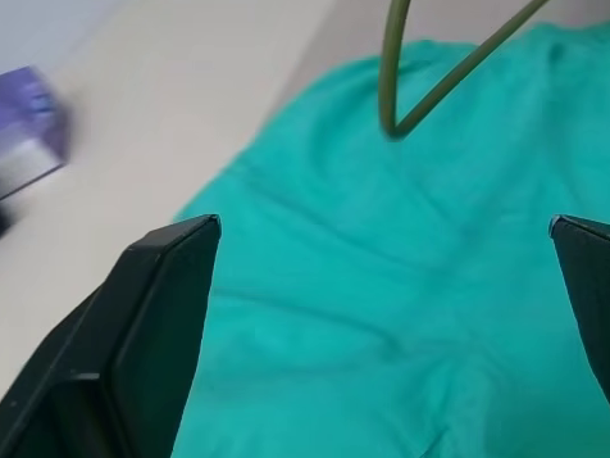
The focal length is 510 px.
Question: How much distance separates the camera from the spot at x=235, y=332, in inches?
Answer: The spot at x=235, y=332 sits 10.6 in from the camera.

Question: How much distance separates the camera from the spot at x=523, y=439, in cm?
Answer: The z-distance from the camera to the spot at x=523, y=439 is 18.4 cm.

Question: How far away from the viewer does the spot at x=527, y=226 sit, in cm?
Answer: The range from the camera to the spot at x=527, y=226 is 24.1 cm.

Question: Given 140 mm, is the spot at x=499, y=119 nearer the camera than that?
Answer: no

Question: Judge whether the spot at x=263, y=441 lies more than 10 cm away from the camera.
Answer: yes

